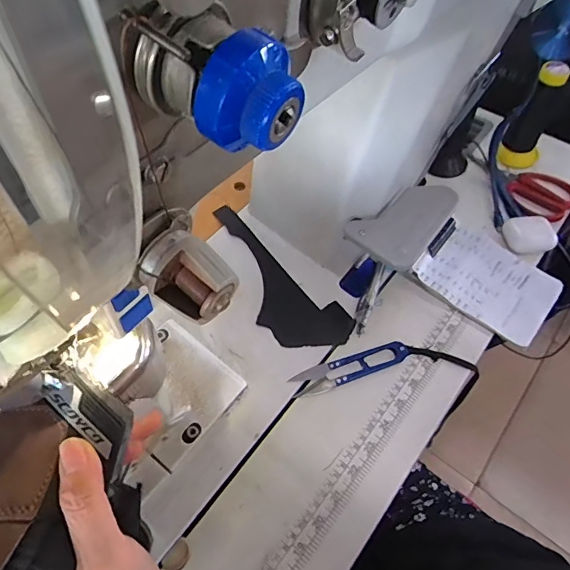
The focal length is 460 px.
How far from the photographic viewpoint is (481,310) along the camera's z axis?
489mm

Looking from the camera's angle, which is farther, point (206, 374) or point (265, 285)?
point (265, 285)

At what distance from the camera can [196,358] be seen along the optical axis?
0.435 meters

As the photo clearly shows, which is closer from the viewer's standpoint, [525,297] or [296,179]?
[296,179]

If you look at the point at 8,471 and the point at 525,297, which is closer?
the point at 8,471

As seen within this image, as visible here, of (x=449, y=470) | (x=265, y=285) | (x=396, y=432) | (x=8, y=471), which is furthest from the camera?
(x=449, y=470)

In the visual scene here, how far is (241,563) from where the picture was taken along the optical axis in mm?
364

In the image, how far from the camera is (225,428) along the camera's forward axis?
0.419m

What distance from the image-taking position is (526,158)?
2.125 ft

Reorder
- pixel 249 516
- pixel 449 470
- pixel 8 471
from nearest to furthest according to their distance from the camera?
pixel 8 471 < pixel 249 516 < pixel 449 470

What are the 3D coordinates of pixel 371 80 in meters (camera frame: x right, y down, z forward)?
(0.058, -0.138, 0.309)

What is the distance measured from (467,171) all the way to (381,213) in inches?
10.59

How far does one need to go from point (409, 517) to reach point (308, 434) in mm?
220

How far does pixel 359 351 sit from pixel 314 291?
0.083 m

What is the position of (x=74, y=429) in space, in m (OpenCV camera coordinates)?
(-0.106, 0.073, 0.230)

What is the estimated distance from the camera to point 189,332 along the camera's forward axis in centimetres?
45.2

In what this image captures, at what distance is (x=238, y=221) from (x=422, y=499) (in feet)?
1.324

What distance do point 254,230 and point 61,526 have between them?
36.3cm

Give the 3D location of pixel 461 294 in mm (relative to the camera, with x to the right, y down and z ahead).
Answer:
(193, 10, 500)

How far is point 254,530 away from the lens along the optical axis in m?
0.376

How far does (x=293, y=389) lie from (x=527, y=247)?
333 mm

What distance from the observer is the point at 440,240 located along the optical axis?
0.525 meters

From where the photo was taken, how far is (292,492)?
1.288ft
